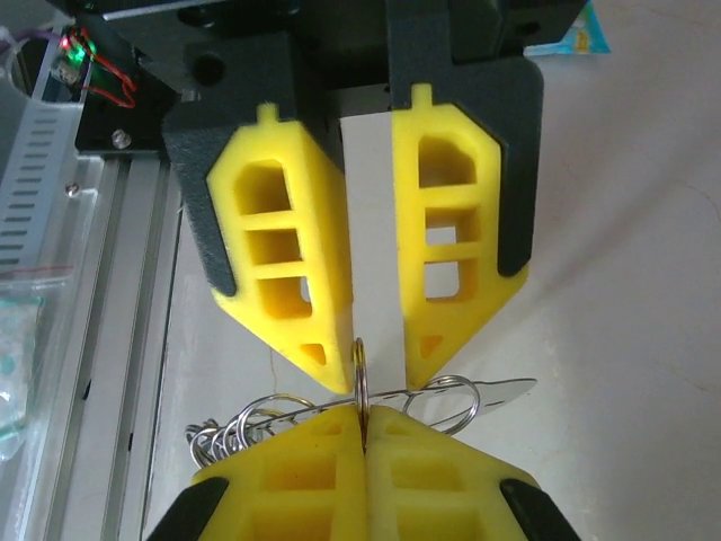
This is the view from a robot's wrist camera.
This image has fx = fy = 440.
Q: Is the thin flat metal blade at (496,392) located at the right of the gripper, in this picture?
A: yes
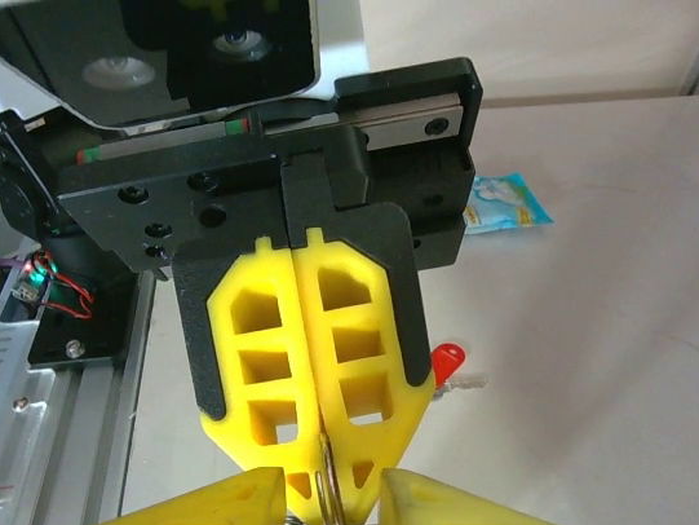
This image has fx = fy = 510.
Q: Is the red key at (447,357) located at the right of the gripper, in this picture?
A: yes
